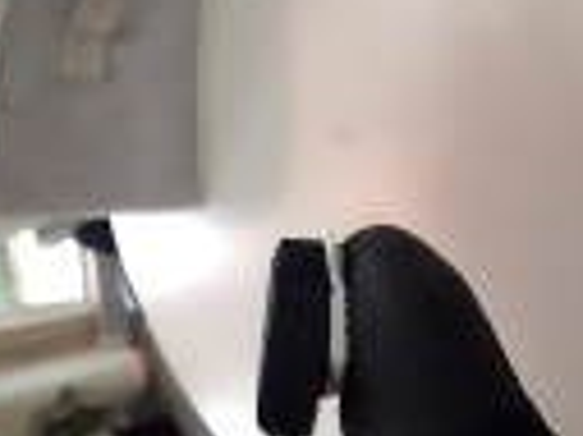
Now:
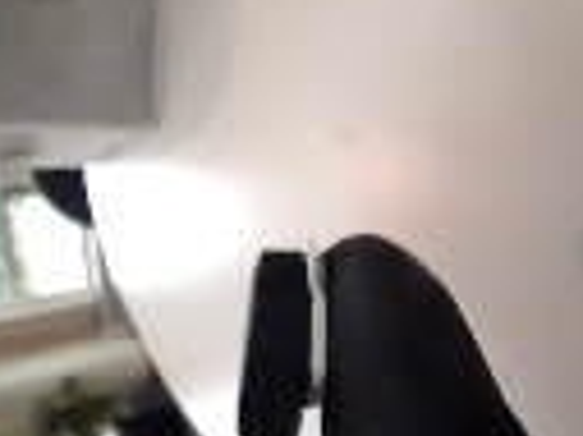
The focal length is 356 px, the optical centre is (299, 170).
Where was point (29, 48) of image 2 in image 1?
[81, 133]
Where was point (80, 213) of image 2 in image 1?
[92, 238]
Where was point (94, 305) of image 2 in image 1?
[91, 316]
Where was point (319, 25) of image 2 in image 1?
[375, 162]
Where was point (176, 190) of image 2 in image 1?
[225, 265]
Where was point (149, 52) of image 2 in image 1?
[192, 130]
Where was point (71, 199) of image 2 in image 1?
[82, 224]
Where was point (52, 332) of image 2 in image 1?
[51, 342]
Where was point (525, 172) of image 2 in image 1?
[533, 313]
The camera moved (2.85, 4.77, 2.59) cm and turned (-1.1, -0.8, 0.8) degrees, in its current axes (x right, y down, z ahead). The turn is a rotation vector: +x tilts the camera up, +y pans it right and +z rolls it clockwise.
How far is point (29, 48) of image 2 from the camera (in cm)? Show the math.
In image 1: (81, 133)
Lens distortion: too large to triangulate
Estimated depth ≈ 17.0 cm
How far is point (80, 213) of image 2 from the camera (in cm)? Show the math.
In image 1: (92, 238)
Lens distortion: too large to triangulate
Estimated depth ≈ 67.0 cm
